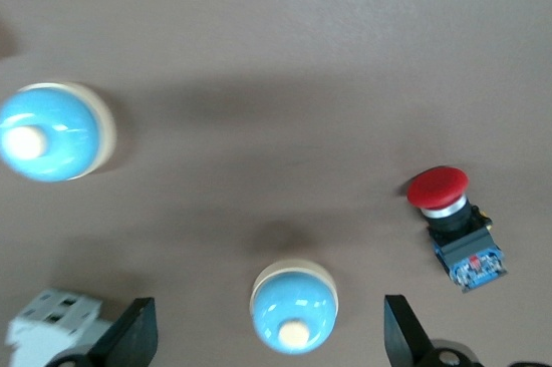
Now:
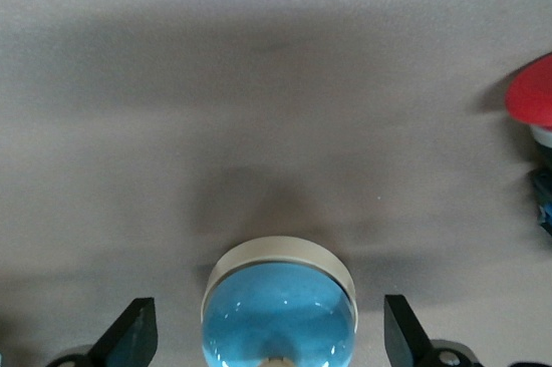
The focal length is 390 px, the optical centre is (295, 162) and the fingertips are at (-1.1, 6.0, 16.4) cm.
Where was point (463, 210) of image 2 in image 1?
[394, 245]
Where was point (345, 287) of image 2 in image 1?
[332, 286]
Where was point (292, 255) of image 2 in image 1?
[304, 267]
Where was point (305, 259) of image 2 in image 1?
[311, 270]
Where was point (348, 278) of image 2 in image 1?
[333, 281]
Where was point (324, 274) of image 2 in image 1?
[321, 279]
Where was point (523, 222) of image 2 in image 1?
[426, 253]
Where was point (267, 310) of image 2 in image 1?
[292, 297]
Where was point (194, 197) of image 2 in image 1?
[252, 235]
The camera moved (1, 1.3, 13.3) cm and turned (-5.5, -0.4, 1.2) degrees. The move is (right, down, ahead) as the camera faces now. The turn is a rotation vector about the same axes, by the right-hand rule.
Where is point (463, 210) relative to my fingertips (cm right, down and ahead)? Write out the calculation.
Same point in image 1: (394, 245)
Lens distortion: small
With the camera's turn undone = (394, 245) rotated by (5.5, 0.4, -1.2) degrees = (397, 205)
Disparity in x = 397 - 463 = -66 px
Pixels from centre = 397 - 295 = 102 px
Depth = (focal length * move right - pixels from centre * move ahead) / disparity = (390 * 1 - 102 * 13.3) / (-66) = (390 - 1356.6) / (-66) = -966.6 / (-66) = 14.6 cm
Right of the camera = (x - centre x) * depth / focal length = (463 - 295) * 14.6 / 390 = 6.3 cm
Down from the camera = (y - centre y) * depth / focal length = (210 - 162) * 14.6 / 390 = 1.8 cm
From the fingertips = (right, down, depth) - fingertips = (6.3, 1.8, 14.6) - (-1.1, 6.0, 16.4) = (7.4, -4.2, -1.8) cm
Is that point where the fingertips would close? no
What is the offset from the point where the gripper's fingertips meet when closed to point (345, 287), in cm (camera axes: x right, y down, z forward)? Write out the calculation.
Same point in image 1: (332, 286)
Lens distortion: small
With the camera's turn undone = (332, 286) rotated by (5.5, 0.4, -1.2) degrees = (336, 245)
Disparity in y = 245 - 287 = -42 px
Pixels from centre = 245 - 162 = 83 px
Depth = (focal length * move down - pixels from centre * move ahead) / disparity = (390 * 1.3 - 83 * 13.3) / (-42) = (507 - 1103.9) / (-42) = -596.9 / (-42) = 14.2 cm
Right of the camera = (x - centre x) * depth / focal length = (345 - 295) * 14.2 / 390 = 1.8 cm
Down from the camera = (y - centre y) * depth / focal length = (287 - 162) * 14.2 / 390 = 4.6 cm
From the fingertips = (right, down, depth) - fingertips = (1.8, 4.6, 14.2) - (-1.1, 6.0, 16.4) = (2.9, -1.4, -2.2) cm
Is that point where the fingertips would close? maybe
